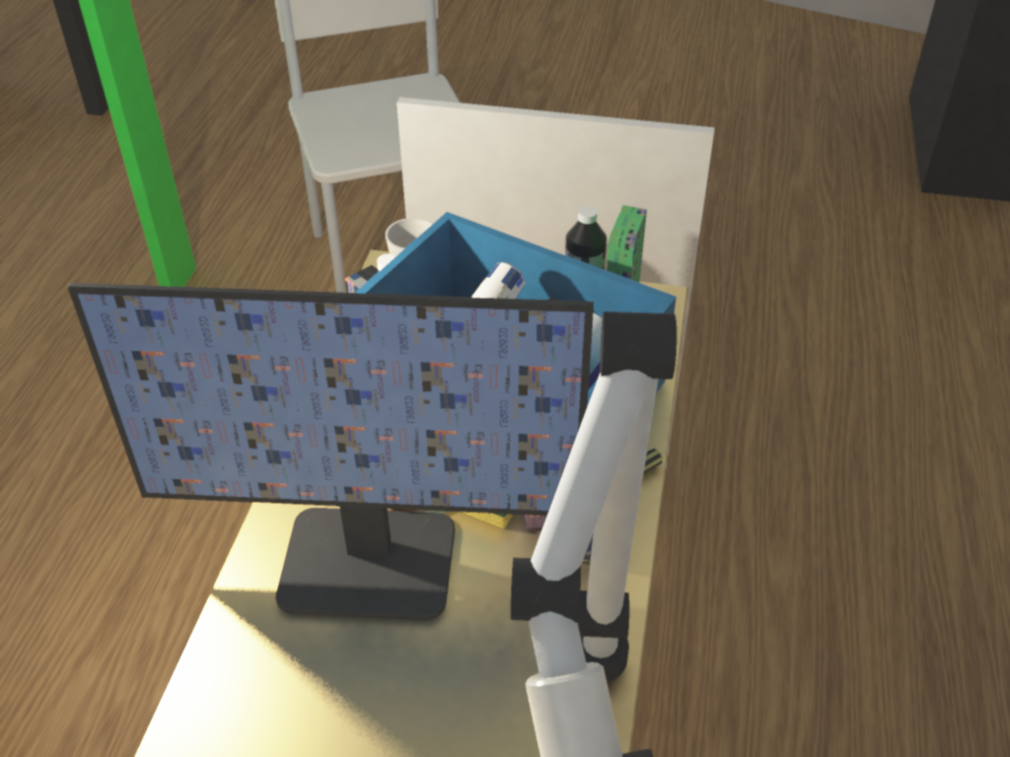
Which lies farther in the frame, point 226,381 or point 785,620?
point 785,620

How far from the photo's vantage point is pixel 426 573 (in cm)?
145.4

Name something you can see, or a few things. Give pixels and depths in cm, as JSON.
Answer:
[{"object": "monitor", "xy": [345, 420], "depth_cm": 128.3}]

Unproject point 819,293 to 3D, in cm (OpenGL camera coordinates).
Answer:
(87.8, 23.9, -312.3)

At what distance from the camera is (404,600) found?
1423 millimetres

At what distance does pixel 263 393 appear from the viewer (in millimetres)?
1261

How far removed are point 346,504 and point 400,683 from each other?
227mm

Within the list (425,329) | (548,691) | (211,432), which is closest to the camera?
(548,691)

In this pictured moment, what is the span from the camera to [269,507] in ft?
5.080

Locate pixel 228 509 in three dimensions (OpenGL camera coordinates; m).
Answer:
(-0.637, -0.301, -2.570)

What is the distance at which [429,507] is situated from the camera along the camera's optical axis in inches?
54.42

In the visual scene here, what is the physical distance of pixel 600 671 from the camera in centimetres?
93.2

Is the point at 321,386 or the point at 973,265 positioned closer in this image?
the point at 321,386

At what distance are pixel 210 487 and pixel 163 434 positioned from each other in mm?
101

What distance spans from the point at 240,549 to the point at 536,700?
0.686 meters

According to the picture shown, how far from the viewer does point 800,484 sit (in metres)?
2.615

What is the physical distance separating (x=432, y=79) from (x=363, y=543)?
6.320 ft

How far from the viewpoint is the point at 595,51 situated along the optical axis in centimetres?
414.6
